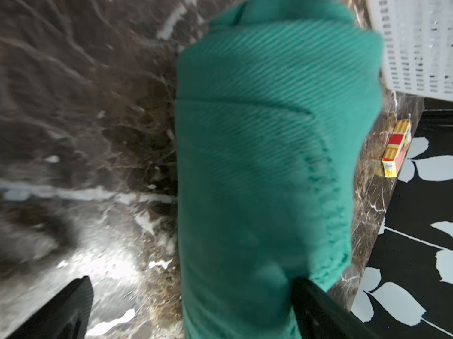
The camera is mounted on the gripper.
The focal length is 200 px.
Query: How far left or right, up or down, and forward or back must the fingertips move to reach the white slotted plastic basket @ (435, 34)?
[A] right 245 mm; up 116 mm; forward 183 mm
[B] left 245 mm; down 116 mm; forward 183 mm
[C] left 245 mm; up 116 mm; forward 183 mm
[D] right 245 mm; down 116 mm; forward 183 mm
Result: A
